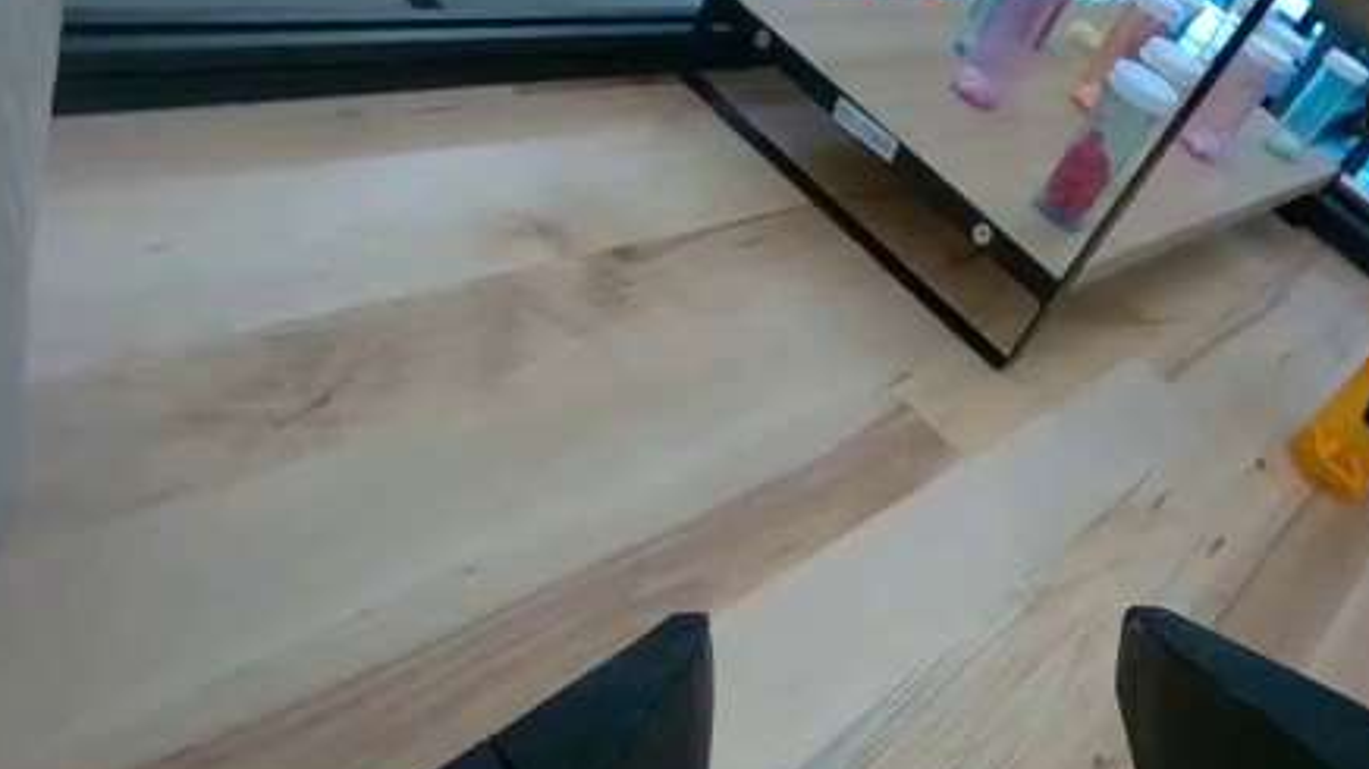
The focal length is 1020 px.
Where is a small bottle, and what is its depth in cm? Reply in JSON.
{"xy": [1138, 98], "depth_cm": 36.7}
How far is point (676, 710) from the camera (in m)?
0.086
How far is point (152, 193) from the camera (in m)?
0.279
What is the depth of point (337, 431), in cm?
25.4
